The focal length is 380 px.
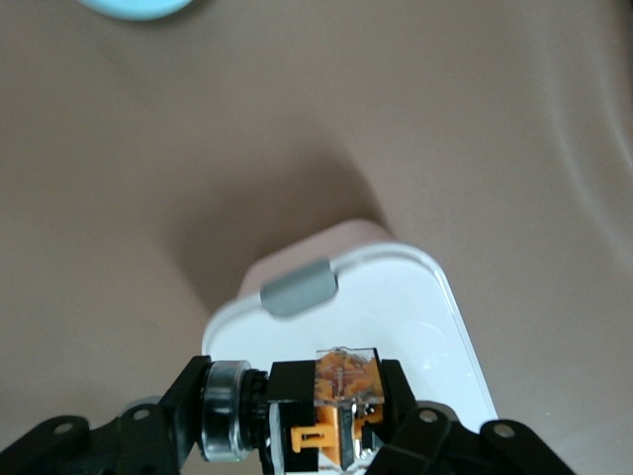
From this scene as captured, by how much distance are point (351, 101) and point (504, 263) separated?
0.291 m

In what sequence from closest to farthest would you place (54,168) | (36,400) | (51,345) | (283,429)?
(283,429) → (54,168) → (51,345) → (36,400)

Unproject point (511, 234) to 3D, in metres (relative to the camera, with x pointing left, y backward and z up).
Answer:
(-0.245, -0.487, 0.010)

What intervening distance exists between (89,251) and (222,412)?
41.7 centimetres

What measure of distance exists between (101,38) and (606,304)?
70.7 cm

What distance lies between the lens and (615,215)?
0.485m

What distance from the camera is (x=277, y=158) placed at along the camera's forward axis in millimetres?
432

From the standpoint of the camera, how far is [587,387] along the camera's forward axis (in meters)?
0.602

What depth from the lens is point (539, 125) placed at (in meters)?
0.435

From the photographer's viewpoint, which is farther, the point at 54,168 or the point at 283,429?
the point at 54,168

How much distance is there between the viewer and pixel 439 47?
1.303 ft

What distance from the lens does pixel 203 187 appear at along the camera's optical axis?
17.27 inches

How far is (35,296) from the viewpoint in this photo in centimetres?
47.8

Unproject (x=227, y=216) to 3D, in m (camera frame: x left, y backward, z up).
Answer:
(0.108, -0.454, 0.030)

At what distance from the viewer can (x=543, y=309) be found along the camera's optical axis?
1.760 feet

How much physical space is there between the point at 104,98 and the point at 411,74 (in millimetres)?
324

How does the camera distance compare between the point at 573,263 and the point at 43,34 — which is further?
the point at 573,263
